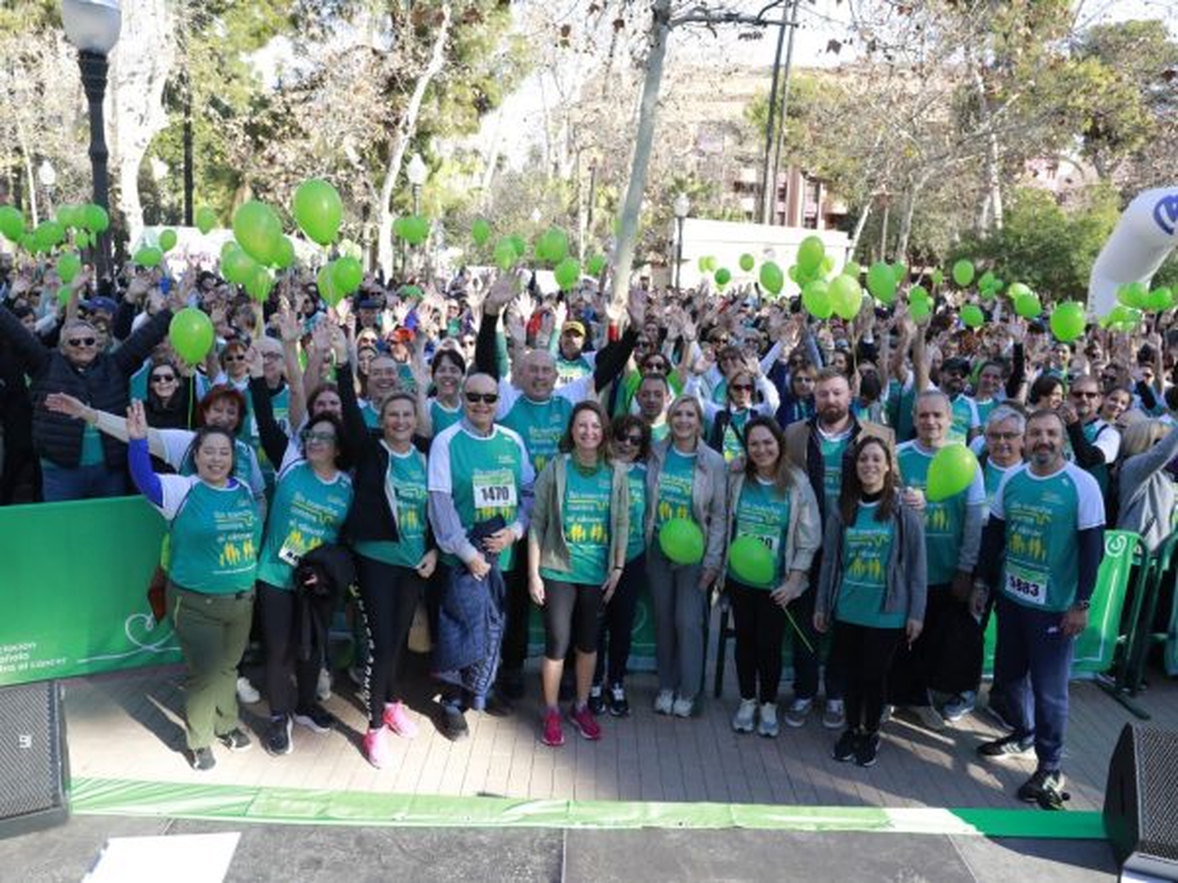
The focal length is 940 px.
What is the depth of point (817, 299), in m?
7.11
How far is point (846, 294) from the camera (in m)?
7.04
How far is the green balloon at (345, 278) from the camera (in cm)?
700.4
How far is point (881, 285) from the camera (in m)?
8.47
